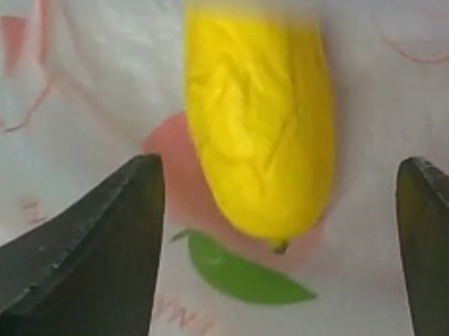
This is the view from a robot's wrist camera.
Query: Give me a length estimate for the yellow fake fruit. Use inches.
Result: approximately 3.1 inches
Query: The yellow fake fruit is how far from the camera (inches)?
Result: approximately 9.6 inches
Query: For my lab report, what is the width of the yellow fake fruit (inches)?
Result: approximately 2.0 inches
